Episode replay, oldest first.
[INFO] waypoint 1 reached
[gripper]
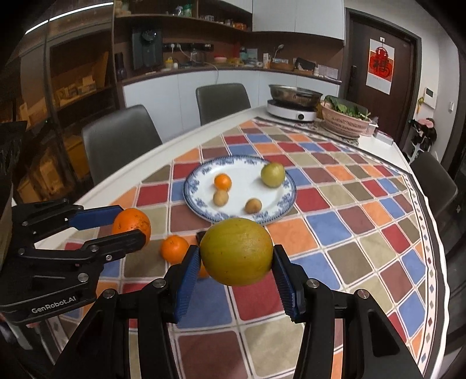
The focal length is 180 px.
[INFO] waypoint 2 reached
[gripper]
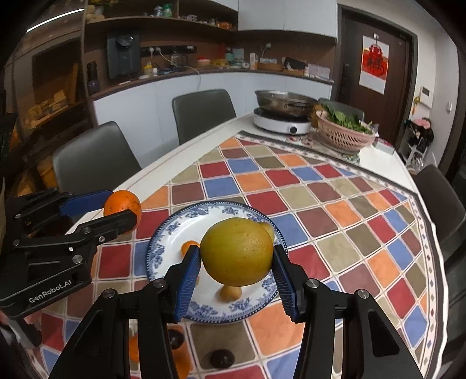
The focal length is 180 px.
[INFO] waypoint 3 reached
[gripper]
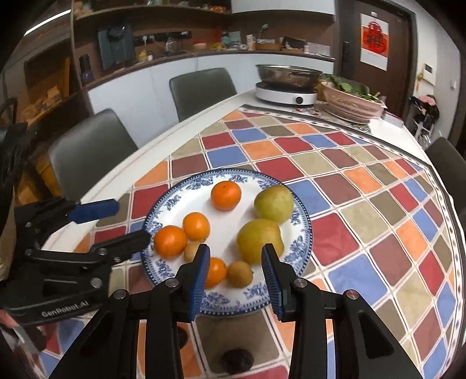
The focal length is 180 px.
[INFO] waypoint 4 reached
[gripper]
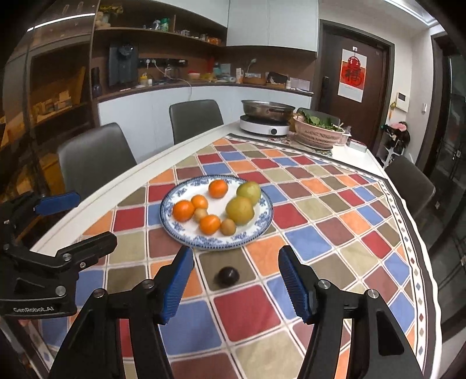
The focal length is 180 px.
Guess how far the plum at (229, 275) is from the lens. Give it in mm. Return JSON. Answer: {"estimate_mm": 214}
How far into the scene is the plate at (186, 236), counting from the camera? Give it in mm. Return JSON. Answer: {"estimate_mm": 275}
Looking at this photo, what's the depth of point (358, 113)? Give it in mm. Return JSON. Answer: {"estimate_mm": 1676}
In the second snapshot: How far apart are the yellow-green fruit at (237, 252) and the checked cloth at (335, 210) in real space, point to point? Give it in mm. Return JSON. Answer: {"estimate_mm": 323}
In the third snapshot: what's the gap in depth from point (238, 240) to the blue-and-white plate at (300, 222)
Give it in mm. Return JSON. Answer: {"estimate_mm": 34}
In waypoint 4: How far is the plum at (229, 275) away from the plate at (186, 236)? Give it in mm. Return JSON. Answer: {"estimate_mm": 100}
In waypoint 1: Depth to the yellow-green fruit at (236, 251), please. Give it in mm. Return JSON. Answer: {"estimate_mm": 99}
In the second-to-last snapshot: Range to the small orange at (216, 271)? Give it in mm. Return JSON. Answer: {"estimate_mm": 162}
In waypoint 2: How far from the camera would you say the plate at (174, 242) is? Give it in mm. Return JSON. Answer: {"estimate_mm": 276}
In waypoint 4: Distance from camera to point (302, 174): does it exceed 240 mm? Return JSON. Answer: {"estimate": true}
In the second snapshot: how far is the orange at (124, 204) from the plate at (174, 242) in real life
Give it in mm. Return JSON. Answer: {"estimate_mm": 156}
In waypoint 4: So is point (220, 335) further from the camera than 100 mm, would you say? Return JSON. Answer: {"estimate": true}
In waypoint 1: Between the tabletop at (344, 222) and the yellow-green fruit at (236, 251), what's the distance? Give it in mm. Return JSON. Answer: {"estimate_mm": 274}
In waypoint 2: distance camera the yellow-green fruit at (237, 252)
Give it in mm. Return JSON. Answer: {"estimate_mm": 98}
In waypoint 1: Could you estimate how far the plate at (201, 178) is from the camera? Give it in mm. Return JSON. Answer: {"estimate_mm": 366}
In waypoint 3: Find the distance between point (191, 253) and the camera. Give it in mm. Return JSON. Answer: {"estimate_mm": 178}
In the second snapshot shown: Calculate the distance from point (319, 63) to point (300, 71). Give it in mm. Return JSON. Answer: {"estimate_mm": 249}
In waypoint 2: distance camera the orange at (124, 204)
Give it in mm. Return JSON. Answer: {"estimate_mm": 135}
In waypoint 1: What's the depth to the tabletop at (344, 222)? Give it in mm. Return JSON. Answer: {"estimate_mm": 287}
